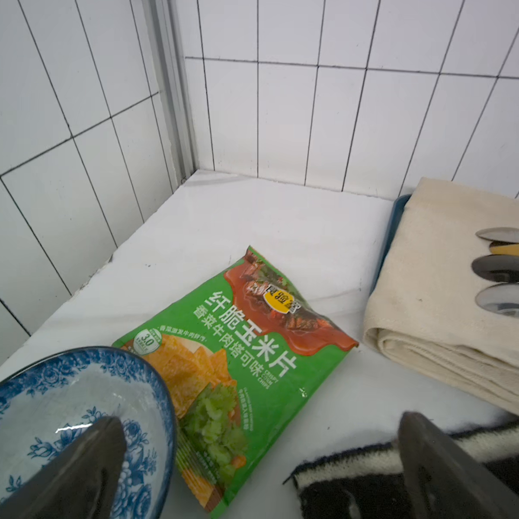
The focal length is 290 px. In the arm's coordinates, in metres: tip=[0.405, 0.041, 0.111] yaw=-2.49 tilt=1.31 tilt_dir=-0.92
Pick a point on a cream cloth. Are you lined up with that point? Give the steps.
Cream cloth: at (452, 292)
Going straight down, the gripper lands at: (241, 502)
Gap right in the image ≈ 0.177 m
Gap up in the image ≈ 0.128 m
Image right, in the arm's axes = (cos(yaw), sin(yaw)) = (cos(-2.49), sin(-2.49)) = (-0.795, -0.606)
Image up, in the arm's axes = (-sin(yaw), cos(yaw)) = (0.606, -0.795)
Move = gap right × image right + gap up × image up = 0.177 × (-0.795, -0.606) + 0.128 × (0.606, -0.795) = (-0.063, -0.209) m
Target = tip + move = (0.405, 0.041) + (-0.063, -0.209) = (0.342, -0.168) m
Length of the move = √((-0.063)² + (-0.209)²) = 0.218 m
Lined up (within 0.02 m)? 0.218 ≥ 0.02, so no
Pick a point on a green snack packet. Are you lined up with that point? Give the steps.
Green snack packet: at (241, 342)
Going straight down, the gripper lands at: (241, 502)
Gap right in the image ≈ 0.000 m
Gap up in the image ≈ 0.092 m
Image right, in the arm's axes = (cos(yaw), sin(yaw)) = (cos(-2.49), sin(-2.49)) = (-0.795, -0.606)
Image up, in the arm's axes = (-sin(yaw), cos(yaw)) = (0.606, -0.795)
Move = gap right × image right + gap up × image up = 0.000 × (-0.795, -0.606) + 0.092 × (0.606, -0.795) = (0.056, -0.073) m
Target = tip + move = (0.405, 0.041) + (0.056, -0.073) = (0.461, -0.032) m
Length of the move = √(0.056² + (-0.073)²) = 0.092 m
Lined up (within 0.02 m)? 0.092 ≥ 0.02, so no
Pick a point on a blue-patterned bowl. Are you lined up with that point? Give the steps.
Blue-patterned bowl: at (25, 417)
Going straight down, the gripper lands at: (241, 502)
Gap right in the image ≈ -0.134 m
Gap up in the image ≈ 0.035 m
Image right, in the arm's axes = (cos(yaw), sin(yaw)) = (cos(-2.49), sin(-2.49)) = (-0.795, -0.606)
Image up, in the arm's axes = (-sin(yaw), cos(yaw)) = (0.606, -0.795)
Move = gap right × image right + gap up × image up = -0.134 × (-0.795, -0.606) + 0.035 × (0.606, -0.795) = (0.128, 0.053) m
Target = tip + move = (0.405, 0.041) + (0.128, 0.053) = (0.533, 0.094) m
Length of the move = √(0.128² + 0.053²) = 0.139 m
Lined up (within 0.02 m)? 0.139 ≥ 0.02, so no
